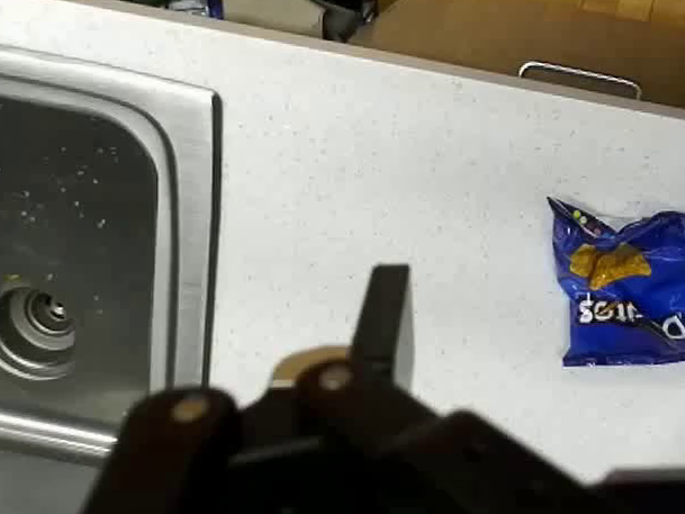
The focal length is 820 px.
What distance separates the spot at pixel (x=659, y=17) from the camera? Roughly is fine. roughly 129 cm
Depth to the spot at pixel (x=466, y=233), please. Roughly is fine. roughly 61 cm
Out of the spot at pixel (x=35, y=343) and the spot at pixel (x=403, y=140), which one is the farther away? the spot at pixel (x=35, y=343)
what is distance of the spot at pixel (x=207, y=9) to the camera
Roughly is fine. roughly 103 cm
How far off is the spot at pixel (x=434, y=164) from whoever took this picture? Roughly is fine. roughly 59 cm
